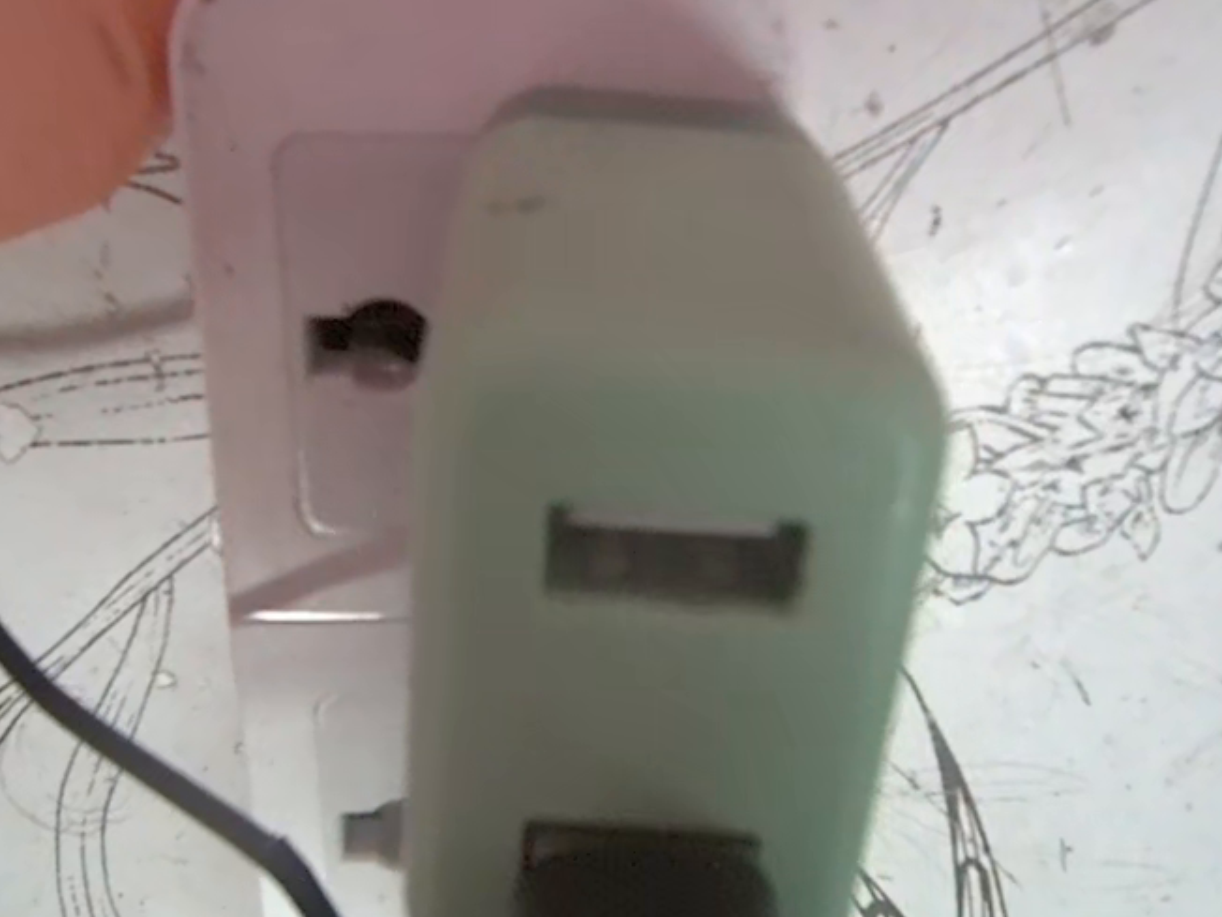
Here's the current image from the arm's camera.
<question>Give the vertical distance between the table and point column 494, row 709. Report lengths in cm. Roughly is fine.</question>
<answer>8 centimetres</answer>
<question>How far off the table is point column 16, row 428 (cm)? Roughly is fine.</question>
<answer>0 centimetres</answer>
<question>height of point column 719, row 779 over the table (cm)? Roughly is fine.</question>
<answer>8 centimetres</answer>
